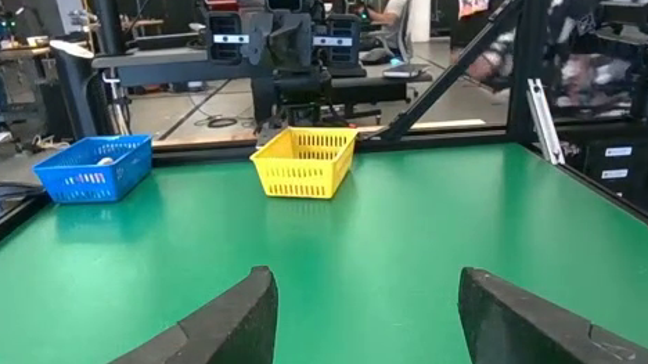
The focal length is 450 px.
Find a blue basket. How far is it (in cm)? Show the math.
Location: (94, 169)
Endpoints: (34, 172), (151, 167)
Span in pixels = √((151 - 34)² + (172 - 167)²) = 117 px
Actual span ≈ 15.9 cm
Depth = focal length × actual span / span in pixels = 450 × 15.9 / 117 = 61.2 cm
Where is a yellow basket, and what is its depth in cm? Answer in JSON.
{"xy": [305, 164], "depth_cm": 56.9}
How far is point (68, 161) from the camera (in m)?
0.660
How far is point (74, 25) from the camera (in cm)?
443.8
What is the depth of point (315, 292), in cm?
39.6
